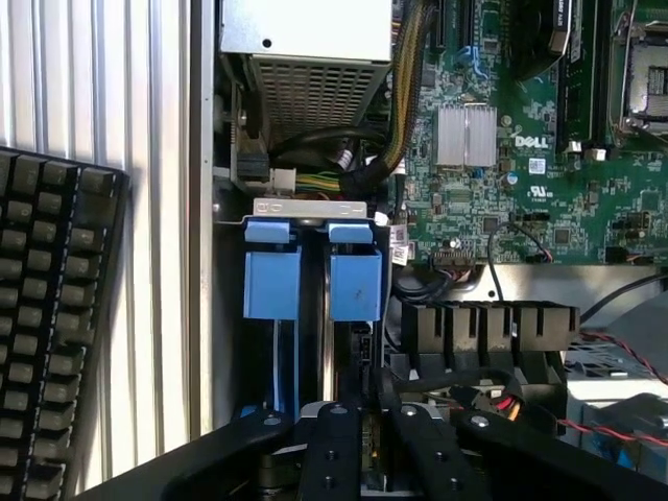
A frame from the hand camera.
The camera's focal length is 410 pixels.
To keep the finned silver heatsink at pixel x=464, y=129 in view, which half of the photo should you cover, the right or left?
left
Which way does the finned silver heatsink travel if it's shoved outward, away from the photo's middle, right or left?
right
